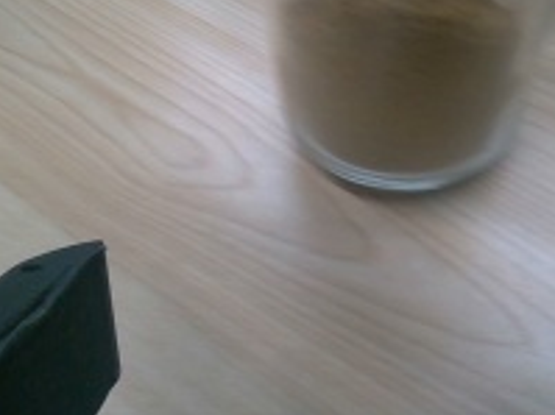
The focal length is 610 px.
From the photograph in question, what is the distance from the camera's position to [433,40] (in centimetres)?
11.9

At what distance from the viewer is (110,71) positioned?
194 millimetres

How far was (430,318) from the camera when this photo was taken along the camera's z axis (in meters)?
0.14

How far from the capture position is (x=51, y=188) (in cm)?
17.5

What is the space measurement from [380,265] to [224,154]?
55 millimetres

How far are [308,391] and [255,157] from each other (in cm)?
6.7

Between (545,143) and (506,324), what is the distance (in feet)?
0.19

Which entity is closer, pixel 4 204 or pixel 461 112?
pixel 461 112

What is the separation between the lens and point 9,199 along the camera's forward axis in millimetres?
175

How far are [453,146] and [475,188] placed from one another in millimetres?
23

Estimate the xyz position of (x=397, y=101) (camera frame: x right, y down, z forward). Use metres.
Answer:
(0.027, -0.024, 0.134)

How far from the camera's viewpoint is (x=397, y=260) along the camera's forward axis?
0.15 metres

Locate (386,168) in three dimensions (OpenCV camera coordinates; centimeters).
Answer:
(2.8, -1.0, 15.4)

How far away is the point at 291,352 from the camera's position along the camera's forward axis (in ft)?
0.47

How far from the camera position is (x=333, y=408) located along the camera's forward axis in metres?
0.14

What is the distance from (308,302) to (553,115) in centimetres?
9.3

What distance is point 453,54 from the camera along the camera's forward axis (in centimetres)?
12.2

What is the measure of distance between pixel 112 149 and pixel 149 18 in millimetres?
52

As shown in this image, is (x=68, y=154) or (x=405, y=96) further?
(x=68, y=154)

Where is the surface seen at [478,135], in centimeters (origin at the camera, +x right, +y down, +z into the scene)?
(4.9, -1.8, 14.4)

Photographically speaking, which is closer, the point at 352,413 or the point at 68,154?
the point at 352,413
